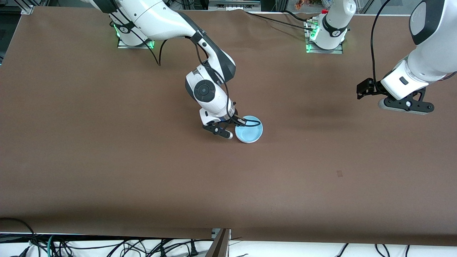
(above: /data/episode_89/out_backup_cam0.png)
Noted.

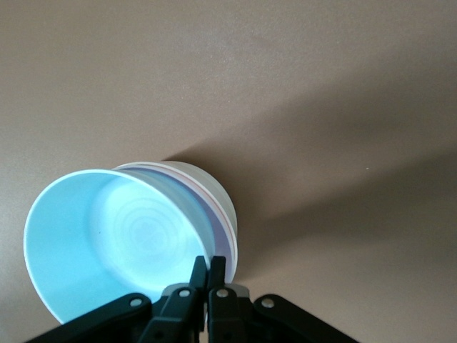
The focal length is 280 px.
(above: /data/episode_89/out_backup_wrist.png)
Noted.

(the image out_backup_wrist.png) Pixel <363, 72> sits 169 mm from the camera.
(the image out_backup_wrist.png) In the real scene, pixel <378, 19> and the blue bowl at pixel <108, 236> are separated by 224 mm, point to point.
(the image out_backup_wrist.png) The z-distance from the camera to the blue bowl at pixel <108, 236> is 196 mm.
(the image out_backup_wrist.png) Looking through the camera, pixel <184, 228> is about 193 mm away.
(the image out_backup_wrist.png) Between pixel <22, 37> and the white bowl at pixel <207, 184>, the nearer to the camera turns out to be the white bowl at pixel <207, 184>.
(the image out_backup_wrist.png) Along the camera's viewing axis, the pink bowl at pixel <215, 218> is 167 mm out.
